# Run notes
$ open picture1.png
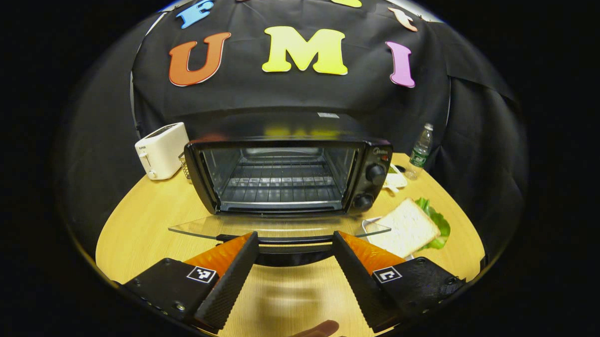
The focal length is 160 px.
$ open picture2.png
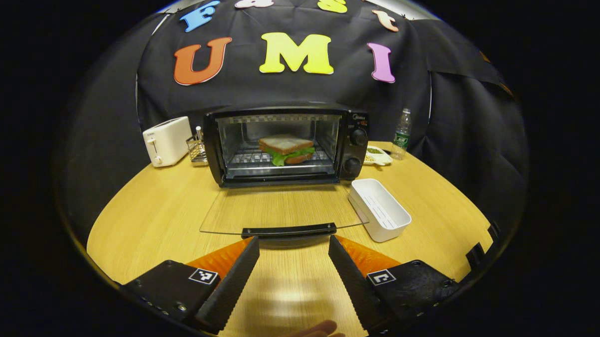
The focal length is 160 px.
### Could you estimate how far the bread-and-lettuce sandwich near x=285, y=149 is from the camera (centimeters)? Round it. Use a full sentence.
The depth of the bread-and-lettuce sandwich near x=285, y=149 is 34 cm.

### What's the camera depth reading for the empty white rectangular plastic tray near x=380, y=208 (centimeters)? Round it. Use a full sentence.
Seen from the camera, the empty white rectangular plastic tray near x=380, y=208 lies at a depth of 28 cm.

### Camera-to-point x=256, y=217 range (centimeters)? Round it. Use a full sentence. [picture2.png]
The distance from the camera to point x=256, y=217 comes out to 27 cm.

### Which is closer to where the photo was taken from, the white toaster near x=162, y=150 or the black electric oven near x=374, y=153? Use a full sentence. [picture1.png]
Of the white toaster near x=162, y=150 and the black electric oven near x=374, y=153, nearest the camera position is the black electric oven.

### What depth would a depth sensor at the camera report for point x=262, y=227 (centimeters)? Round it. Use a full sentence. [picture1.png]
The camera is separated from point x=262, y=227 by 29 cm.

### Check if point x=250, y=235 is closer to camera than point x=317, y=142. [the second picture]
yes

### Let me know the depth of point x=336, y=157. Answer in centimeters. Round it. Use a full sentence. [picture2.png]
Point x=336, y=157 sits 34 cm from the camera.

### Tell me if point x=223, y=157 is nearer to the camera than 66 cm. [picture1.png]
yes

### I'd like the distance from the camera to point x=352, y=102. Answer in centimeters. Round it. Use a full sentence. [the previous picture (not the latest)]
From where the picture was taken, point x=352, y=102 is about 60 cm away.

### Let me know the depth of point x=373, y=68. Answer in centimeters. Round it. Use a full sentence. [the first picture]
The range from the camera to point x=373, y=68 is 52 cm.

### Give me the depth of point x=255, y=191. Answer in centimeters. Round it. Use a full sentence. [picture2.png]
The depth at point x=255, y=191 is 34 cm.

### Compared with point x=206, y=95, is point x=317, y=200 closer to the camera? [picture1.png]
yes

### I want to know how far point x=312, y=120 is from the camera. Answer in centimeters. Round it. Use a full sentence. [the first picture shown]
The z-distance from the camera to point x=312, y=120 is 30 cm.

